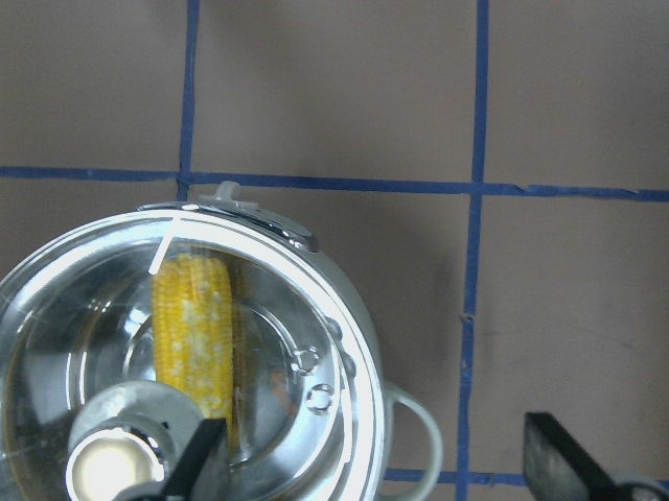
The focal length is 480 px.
What's the lateral misalignment of the corn at pixel (191, 294) relative to the jaws (inches)?
Should be 4.1 in left.

Measured only along the gripper's pointing direction, how far away from the fingertips is the corn at pixel (191, 294) (inches)?
About 5.9 in, forward only.

vertical offset, wrist-cam image, gripper line to the corn at pixel (191, 294)
In inches, please.
Go 0.7 in up.

